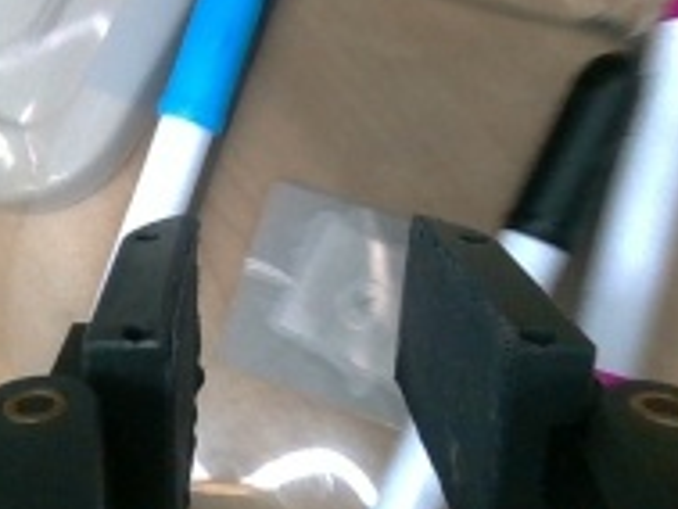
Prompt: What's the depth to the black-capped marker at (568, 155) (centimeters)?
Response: 18.6 centimeters.

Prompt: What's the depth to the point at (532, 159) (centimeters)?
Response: 20.4 centimeters.

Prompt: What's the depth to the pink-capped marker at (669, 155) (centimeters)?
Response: 18.6 centimeters.

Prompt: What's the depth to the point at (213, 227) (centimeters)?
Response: 20.9 centimeters.

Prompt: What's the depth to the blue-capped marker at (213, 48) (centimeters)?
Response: 19.5 centimeters.

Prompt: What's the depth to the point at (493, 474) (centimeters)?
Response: 7.9 centimeters.

